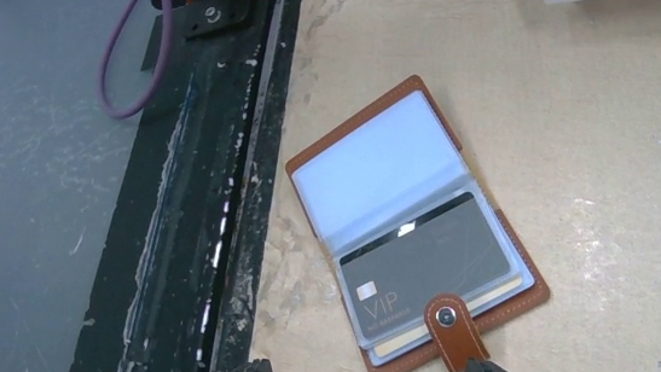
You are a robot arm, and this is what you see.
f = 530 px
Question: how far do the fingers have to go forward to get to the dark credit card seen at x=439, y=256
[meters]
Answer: About 0.113 m.

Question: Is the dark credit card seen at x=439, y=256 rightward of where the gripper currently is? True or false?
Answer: True.

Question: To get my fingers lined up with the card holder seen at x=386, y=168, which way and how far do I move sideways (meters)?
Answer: 0.008 m right.

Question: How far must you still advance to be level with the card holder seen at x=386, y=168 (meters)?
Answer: About 0.169 m.

